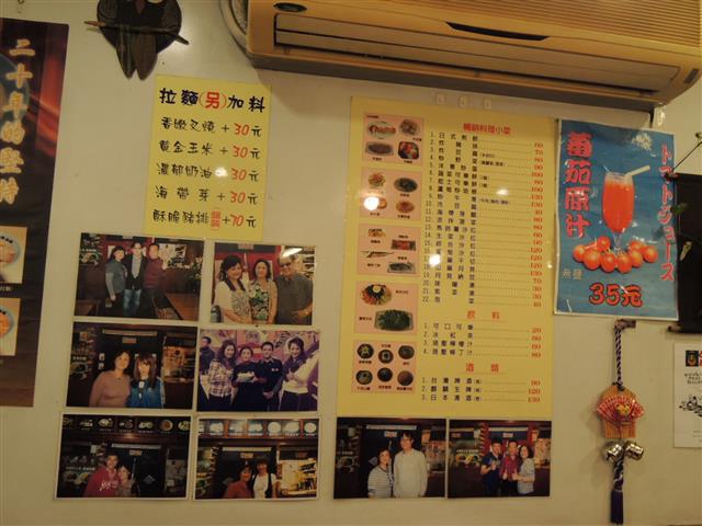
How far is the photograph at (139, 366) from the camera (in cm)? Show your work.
Opposite edges: (69, 364), (195, 369)
Real size: about 21.5 cm
Apparent size = sqrt((195 - 69)^2 + (369 - 364)^2) = 126 px
Focal length: about 490 px
Distance from the camera = focal length * real size / apparent size = 490 * 21.5 / 126 = 83.6 cm
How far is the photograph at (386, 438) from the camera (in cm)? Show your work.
Opposite edges: (334, 458), (445, 458)
Real size: about 20.0 cm
Apparent size = 445 - 334 = 111 px
Distance from the camera = focal length * real size / apparent size = 490 * 20.0 / 111 = 88.3 cm
